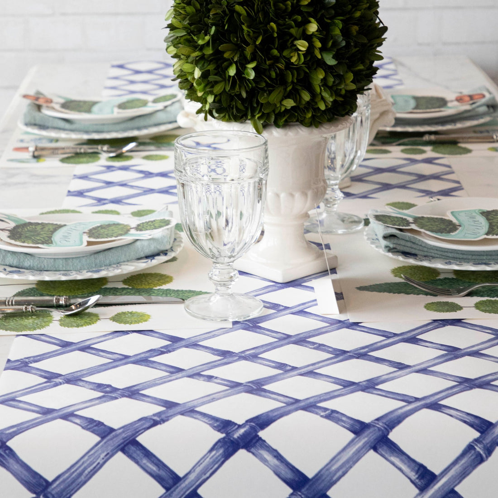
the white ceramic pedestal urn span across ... 0.18 meters.
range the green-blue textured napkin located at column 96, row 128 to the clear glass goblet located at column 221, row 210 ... 0.64 meters.
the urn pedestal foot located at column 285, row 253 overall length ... 0.12 meters.
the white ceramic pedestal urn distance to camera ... 1.17 meters.
